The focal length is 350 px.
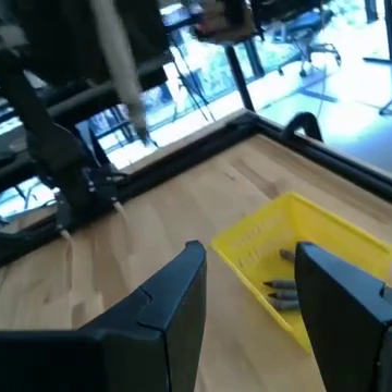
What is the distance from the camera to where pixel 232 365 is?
319 millimetres

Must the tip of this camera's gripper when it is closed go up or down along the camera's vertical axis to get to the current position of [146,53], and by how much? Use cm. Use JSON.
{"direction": "up", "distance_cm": 9.4}

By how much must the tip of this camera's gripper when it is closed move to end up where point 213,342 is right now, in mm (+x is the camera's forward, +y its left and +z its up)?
(239, 1, -126)

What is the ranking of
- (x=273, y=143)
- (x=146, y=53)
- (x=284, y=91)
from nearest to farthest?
(x=146, y=53) → (x=273, y=143) → (x=284, y=91)

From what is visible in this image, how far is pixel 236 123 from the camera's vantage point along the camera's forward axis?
29.25 inches

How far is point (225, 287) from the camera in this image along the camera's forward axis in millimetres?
403

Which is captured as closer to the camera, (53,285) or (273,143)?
(53,285)

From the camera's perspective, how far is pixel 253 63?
11.677 feet

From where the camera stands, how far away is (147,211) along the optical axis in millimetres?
621

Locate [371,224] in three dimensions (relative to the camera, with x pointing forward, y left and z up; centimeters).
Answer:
(38.7, -19.9, -3.3)

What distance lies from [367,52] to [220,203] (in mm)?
3499

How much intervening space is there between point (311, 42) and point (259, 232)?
3.739 m

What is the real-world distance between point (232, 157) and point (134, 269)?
0.940 ft

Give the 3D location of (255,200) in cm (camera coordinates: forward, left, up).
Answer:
(51.9, -8.9, -0.7)

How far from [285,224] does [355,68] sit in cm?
329.3

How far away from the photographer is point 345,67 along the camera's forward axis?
327.0 centimetres

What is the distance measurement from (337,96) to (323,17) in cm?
113.7

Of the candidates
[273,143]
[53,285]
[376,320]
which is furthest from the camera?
[273,143]

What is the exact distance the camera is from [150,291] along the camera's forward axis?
0.073m

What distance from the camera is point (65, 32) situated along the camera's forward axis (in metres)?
0.184

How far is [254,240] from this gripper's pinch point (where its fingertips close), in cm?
29.4

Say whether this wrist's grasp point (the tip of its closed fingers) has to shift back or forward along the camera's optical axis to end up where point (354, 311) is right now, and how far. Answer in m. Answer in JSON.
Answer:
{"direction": "back", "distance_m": 0.042}

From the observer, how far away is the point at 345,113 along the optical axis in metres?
2.513

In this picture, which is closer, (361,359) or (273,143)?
(361,359)

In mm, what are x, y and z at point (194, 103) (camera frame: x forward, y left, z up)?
(3429, 9, 889)

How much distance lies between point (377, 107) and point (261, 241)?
2.445m

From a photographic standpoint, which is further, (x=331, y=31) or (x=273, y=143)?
(x=331, y=31)
